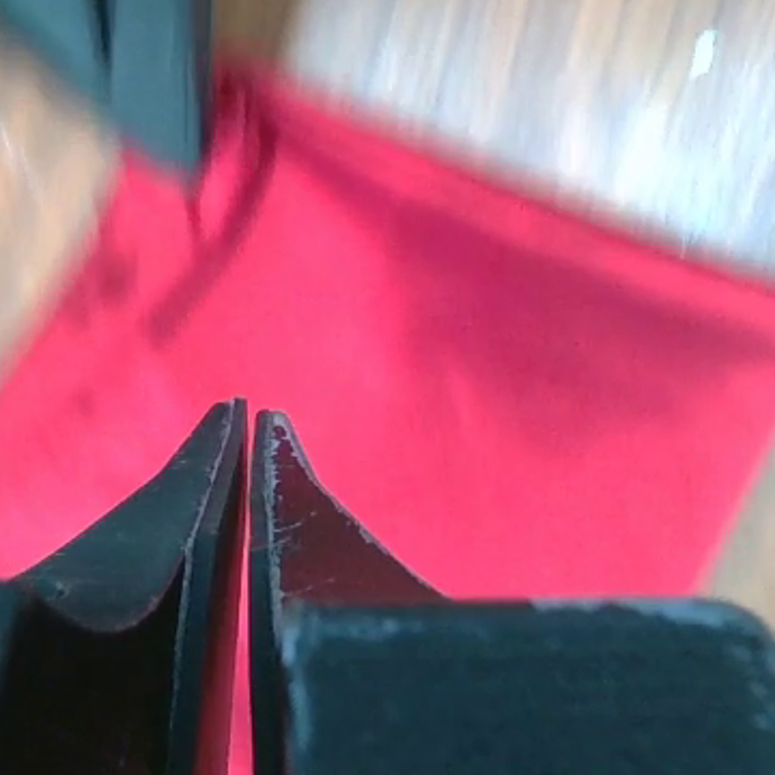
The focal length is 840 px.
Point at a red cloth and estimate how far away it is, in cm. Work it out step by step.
Position in the image: (543, 399)
Edges: (51, 317), (698, 577)
Span in pixels = sqrt((698 - 51)^2 + (577 - 317)^2) = 697 px
Actual span: about 18.8 cm
Distance = focal length * actual span / span in pixels = 840 * 18.8 / 697 = 22.7 cm
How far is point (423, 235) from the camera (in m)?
0.222
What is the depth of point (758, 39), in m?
0.208
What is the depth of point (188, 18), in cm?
18.5
